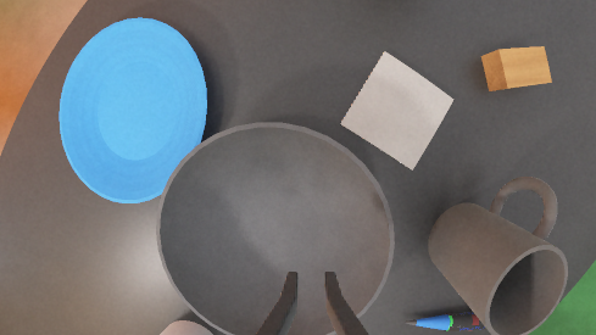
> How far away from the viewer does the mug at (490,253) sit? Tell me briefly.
That's 152 millimeters.
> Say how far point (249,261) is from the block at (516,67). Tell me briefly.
266 millimeters
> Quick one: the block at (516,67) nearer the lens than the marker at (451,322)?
Yes
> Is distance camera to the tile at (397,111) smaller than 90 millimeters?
No
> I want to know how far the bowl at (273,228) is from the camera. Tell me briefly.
Estimated at 239 millimeters.
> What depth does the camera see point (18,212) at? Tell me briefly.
I'd estimate 260 millimeters.
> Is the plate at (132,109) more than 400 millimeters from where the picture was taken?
No
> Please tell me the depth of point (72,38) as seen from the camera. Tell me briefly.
The camera is 231 millimeters from point (72,38).
